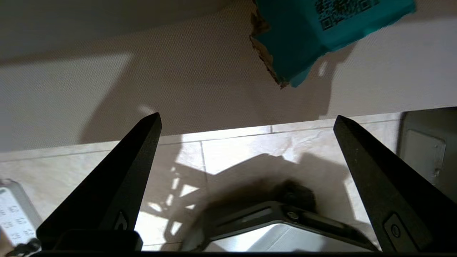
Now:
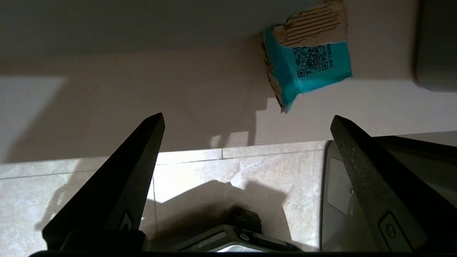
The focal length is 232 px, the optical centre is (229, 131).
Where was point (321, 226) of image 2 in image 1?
hidden
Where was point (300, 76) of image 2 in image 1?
[326, 29]
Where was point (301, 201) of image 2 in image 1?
hidden
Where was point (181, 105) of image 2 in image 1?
[174, 81]
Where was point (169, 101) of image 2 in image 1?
[159, 77]
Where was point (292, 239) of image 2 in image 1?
[356, 219]
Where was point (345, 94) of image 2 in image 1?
[405, 45]
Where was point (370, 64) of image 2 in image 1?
out of view
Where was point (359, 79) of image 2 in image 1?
[432, 18]
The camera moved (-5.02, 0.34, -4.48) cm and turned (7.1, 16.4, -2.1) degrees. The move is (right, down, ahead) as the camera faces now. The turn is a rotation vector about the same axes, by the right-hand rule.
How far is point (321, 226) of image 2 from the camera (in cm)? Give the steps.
Match in image 1: hidden, so can't triangulate
Estimated depth ≈ 85.3 cm
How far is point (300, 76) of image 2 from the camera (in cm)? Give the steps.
Match in image 1: (326, 29)
Lens distortion: small
With the camera's turn undone = (326, 29) rotated by (-7.1, -16.4, 2.1) degrees = (255, 70)
Disparity in x = 255 − 300 = -45 px
Pixels from centre = 255 − 229 = 26 px
Depth = (focal length × move right − pixels from centre × move ahead) ÷ disparity = (232 × (-5.02) − 26 × (-4.48)) ÷ (-45) = (-1164.64 − (-116.48)) ÷ (-45) = -1048.16 ÷ (-45) = 23.3 cm
